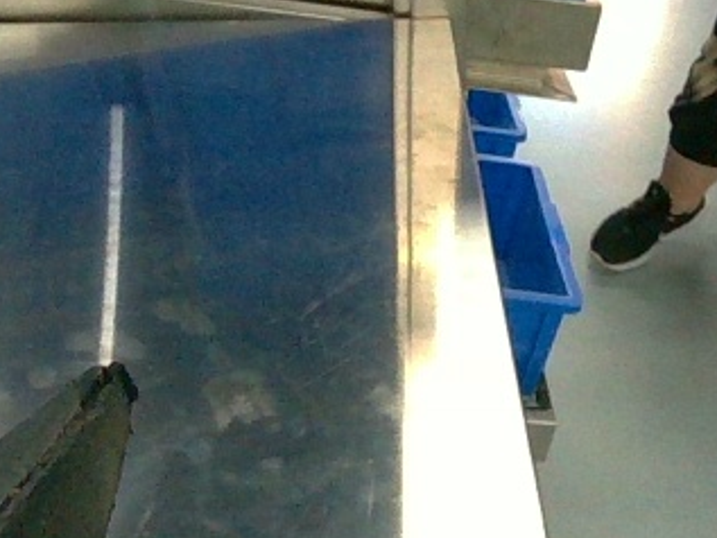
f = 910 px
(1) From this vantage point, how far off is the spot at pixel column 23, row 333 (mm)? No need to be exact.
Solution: 448 mm.
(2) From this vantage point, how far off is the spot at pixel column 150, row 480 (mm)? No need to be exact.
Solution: 371 mm.
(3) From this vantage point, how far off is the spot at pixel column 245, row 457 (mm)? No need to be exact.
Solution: 378 mm.
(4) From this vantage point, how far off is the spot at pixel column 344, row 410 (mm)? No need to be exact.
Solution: 399 mm.
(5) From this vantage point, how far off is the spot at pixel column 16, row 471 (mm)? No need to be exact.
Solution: 86 mm.
